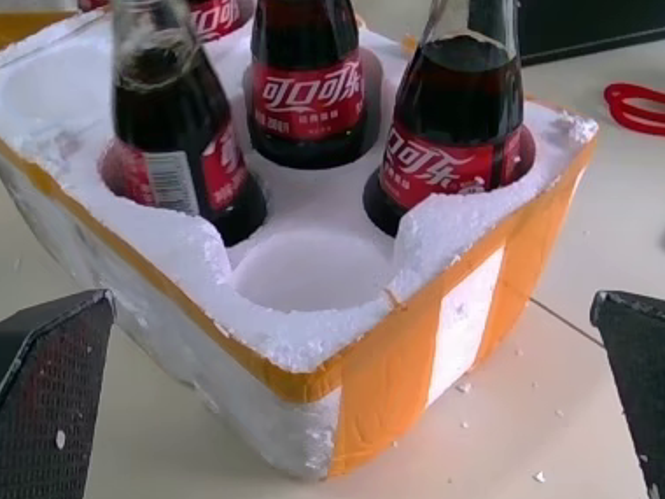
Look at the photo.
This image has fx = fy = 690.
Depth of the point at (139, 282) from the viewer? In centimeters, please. 25.9 cm
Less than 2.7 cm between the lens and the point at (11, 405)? no
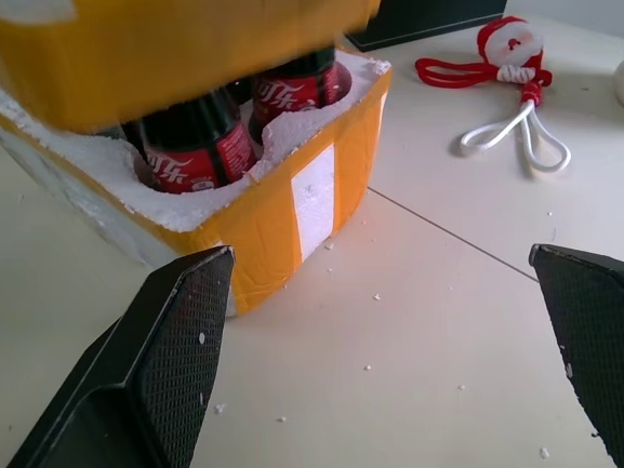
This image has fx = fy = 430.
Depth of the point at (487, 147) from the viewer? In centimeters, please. 35.3 cm
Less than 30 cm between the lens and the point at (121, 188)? yes
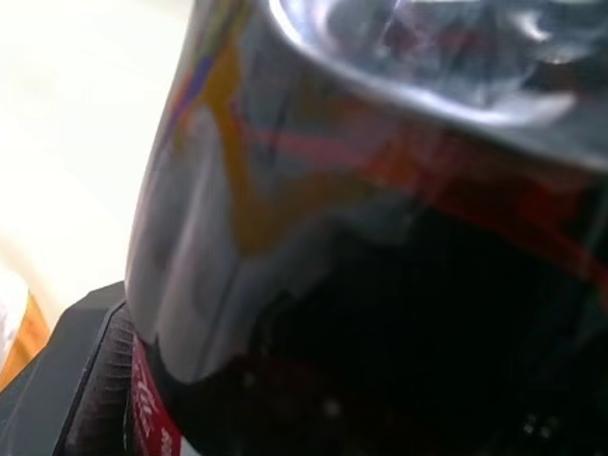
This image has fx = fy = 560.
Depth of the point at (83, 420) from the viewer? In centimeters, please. 5.8 cm
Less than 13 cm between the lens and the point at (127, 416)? yes
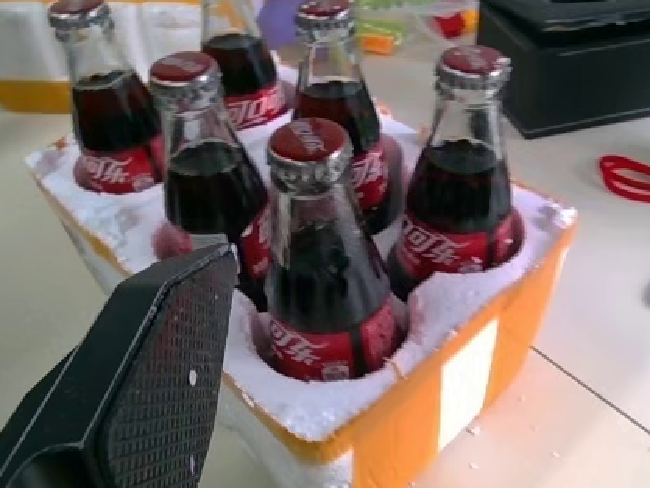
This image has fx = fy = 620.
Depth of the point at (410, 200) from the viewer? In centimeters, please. 26.4 cm
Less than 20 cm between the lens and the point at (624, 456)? no
